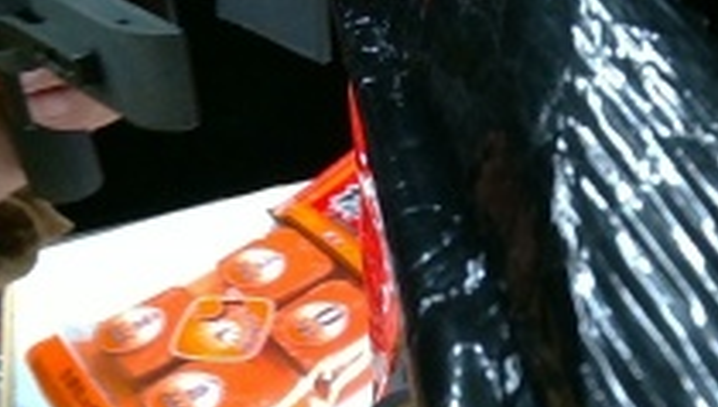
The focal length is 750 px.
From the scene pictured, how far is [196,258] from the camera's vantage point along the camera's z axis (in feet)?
1.70

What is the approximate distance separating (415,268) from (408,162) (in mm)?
14

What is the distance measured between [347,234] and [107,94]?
0.33 meters

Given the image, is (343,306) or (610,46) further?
(343,306)

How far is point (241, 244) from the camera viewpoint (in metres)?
0.53

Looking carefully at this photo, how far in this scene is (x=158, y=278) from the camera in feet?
1.64

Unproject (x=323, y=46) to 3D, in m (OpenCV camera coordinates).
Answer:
(-0.008, -0.040, 0.199)

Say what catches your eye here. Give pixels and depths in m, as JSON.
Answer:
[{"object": "pouch", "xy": [634, 292], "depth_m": 0.053}]

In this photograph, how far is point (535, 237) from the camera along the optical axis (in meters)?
0.06

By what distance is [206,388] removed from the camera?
0.41m

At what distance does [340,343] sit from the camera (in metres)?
0.42

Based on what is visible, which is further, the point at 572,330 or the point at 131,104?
the point at 131,104

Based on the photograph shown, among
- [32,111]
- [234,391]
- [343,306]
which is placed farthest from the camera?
[343,306]

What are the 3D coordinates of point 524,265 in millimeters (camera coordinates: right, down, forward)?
(14, 5, 61)

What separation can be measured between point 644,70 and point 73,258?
0.53 metres

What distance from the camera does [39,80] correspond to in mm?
244

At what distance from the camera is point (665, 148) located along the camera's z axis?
2.28 inches
